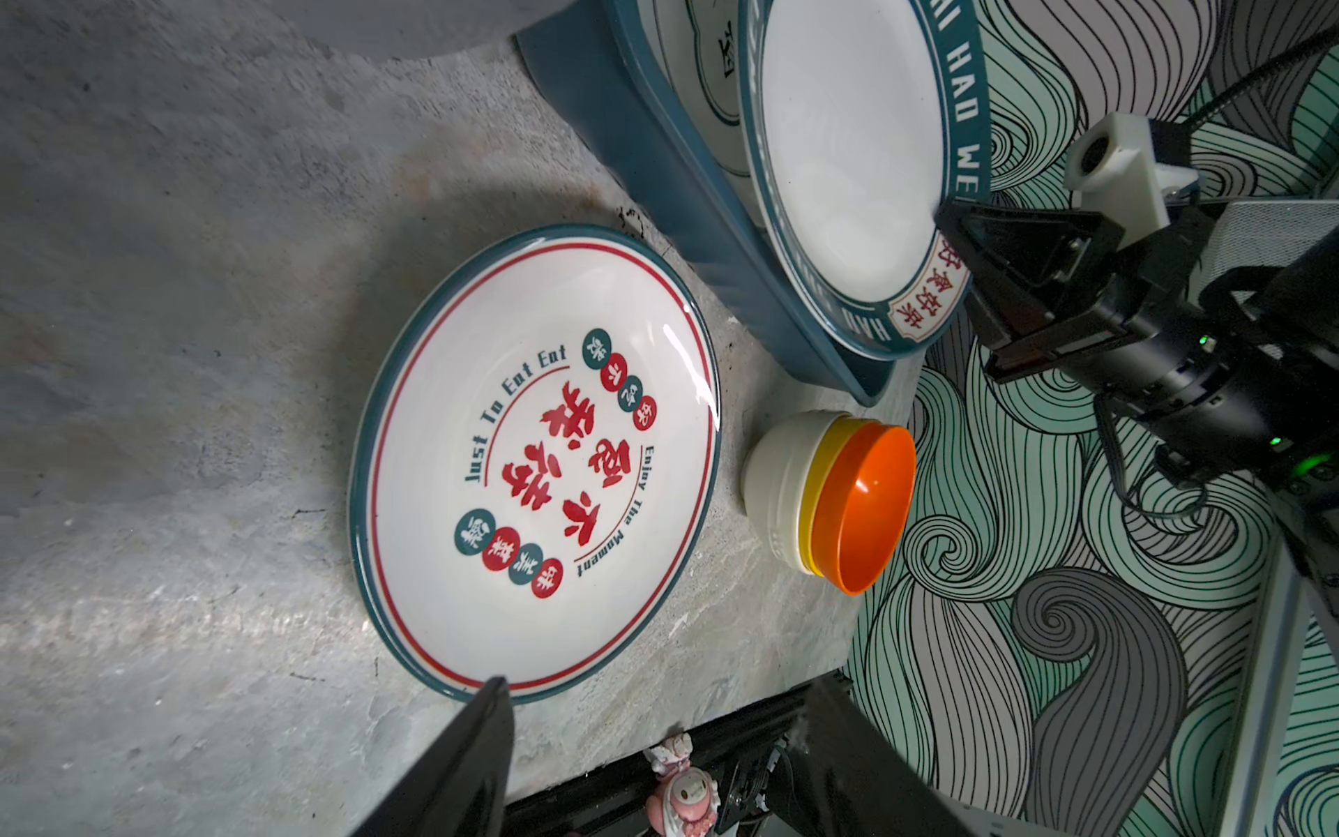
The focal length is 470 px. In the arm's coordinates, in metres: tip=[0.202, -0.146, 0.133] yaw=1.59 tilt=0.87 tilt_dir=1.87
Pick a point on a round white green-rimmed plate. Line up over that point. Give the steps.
Round white green-rimmed plate: at (527, 515)
Where the gripper would land: (409, 526)
Gap right in the image ≈ 0.053 m
Gap up in the image ≈ -0.016 m, ignoring height (the point only appears above the landing spot because of the viewpoint)
Image right, in the arm's axes = (cos(yaw), sin(yaw)) = (cos(1.59), sin(1.59)) = (-0.019, 1.000)
Image up, in the arm's axes = (-sin(yaw), cos(yaw)) = (-1.000, -0.019)
Move = gap right * image right + gap up * image up = 0.053 * (-0.019, 1.000) + (-0.016) * (-1.000, -0.019) = (0.015, 0.053) m
Target = tip + move = (0.202, -0.146) + (0.015, 0.053) = (0.217, -0.093) m
Distance to move = sqrt(0.015^2 + 0.053^2) = 0.055 m
Lined up before the move (within 0.02 m)? 0.055 >= 0.02, so no
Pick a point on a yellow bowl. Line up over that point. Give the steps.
Yellow bowl: at (844, 428)
Where the gripper would land: (409, 526)
Gap right in the image ≈ 0.250 m
Gap up in the image ≈ -0.003 m
Image right, in the arm's axes = (cos(yaw), sin(yaw)) = (cos(1.59), sin(1.59)) = (-0.019, 1.000)
Image up, in the arm's axes = (-sin(yaw), cos(yaw)) = (-1.000, -0.019)
Move = gap right * image right + gap up * image up = 0.250 * (-0.019, 1.000) + (-0.003) * (-1.000, -0.019) = (-0.002, 0.250) m
Target = tip + move = (0.202, -0.146) + (-0.002, 0.250) = (0.200, 0.104) m
Distance to move = sqrt((-0.002)^2 + 0.250^2) = 0.250 m
Lined up before the move (within 0.02 m)? 0.250 >= 0.02, so no
